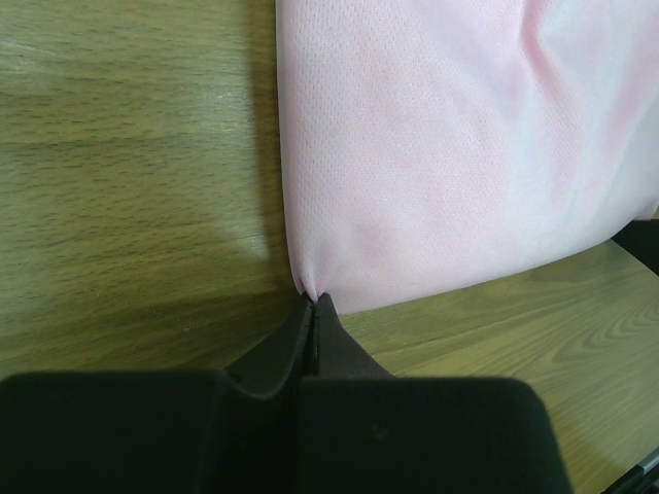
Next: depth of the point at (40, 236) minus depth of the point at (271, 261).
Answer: Looks like -4 centimeters.
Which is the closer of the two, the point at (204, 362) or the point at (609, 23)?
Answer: the point at (204, 362)
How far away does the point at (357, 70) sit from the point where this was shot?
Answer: That's 13 centimeters.
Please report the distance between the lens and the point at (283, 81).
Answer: Depth: 12 centimeters.
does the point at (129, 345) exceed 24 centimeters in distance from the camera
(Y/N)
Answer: N
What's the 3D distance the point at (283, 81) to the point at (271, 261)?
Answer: It's about 6 centimeters.
